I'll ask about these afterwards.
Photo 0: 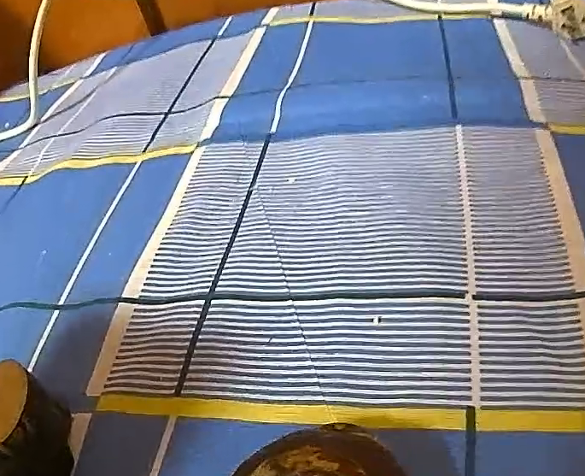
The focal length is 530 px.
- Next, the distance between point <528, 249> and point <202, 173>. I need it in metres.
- 0.157 m
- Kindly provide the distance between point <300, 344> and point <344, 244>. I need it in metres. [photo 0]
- About 0.048 m apart.
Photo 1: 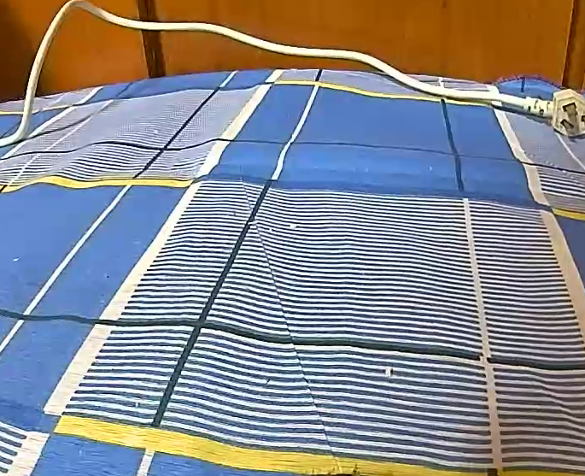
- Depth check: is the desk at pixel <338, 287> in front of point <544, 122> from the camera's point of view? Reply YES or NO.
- YES
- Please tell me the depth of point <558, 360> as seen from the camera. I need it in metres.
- It's about 0.152 m away.
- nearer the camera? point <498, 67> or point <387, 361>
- Point <387, 361> is closest.
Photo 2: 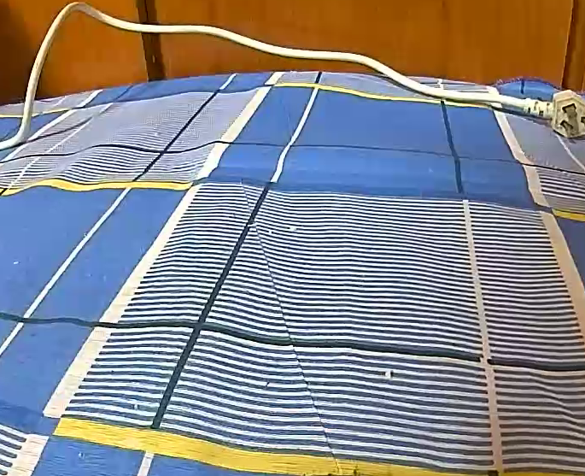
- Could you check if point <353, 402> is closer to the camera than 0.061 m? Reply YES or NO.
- NO
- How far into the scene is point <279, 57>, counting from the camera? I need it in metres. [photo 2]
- 0.444 m, roughly.
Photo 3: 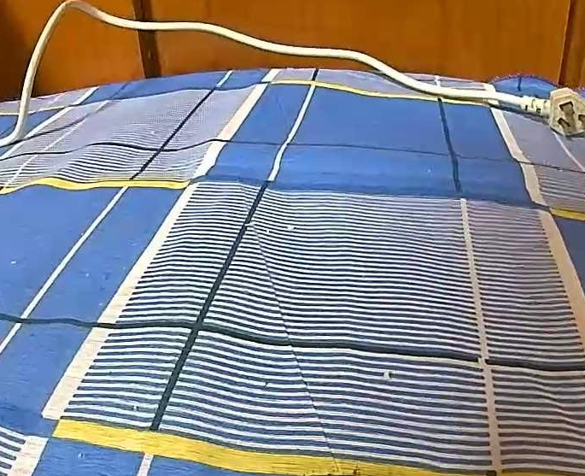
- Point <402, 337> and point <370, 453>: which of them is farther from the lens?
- It would be point <402, 337>.
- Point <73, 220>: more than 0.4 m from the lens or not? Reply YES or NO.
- NO
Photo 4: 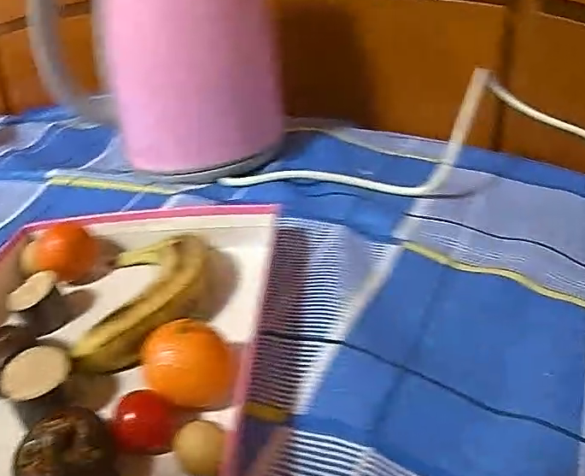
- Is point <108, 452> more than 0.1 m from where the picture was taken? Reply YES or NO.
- YES
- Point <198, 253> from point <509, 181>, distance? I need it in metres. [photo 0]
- Just about 0.132 m.
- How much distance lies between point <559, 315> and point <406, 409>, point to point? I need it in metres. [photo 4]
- Roughly 0.126 m.
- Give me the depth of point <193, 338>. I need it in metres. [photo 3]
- That's 0.169 m.
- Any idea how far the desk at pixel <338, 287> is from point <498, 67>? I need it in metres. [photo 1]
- Around 0.338 m.
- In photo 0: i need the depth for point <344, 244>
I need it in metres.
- Around 0.199 m.
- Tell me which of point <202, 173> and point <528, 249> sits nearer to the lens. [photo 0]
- Point <528, 249> is the nearer one.
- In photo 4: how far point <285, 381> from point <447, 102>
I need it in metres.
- That's roughly 0.373 m.
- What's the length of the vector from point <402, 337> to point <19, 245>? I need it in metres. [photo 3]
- roughly 0.183 m
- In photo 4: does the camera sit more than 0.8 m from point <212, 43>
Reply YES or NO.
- NO
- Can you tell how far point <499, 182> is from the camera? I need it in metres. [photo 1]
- Roughly 0.257 m from the viewpoint.
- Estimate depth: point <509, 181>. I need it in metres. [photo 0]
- 0.206 m from the camera.
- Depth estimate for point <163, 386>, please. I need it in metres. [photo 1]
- It's 0.150 m away.
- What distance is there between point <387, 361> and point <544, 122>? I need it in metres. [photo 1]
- Estimated: 0.273 m.
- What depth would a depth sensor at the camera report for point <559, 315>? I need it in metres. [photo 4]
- Estimated at 0.275 m.
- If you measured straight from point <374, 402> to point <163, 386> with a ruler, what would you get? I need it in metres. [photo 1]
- Straight line: 0.063 m.
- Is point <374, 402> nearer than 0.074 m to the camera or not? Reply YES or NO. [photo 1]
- NO
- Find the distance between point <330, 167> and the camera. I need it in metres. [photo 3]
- I'd estimate 0.274 m.
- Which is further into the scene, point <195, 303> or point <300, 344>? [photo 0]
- That would be point <195, 303>.
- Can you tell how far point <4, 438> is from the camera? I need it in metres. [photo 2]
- Close to 0.135 m.
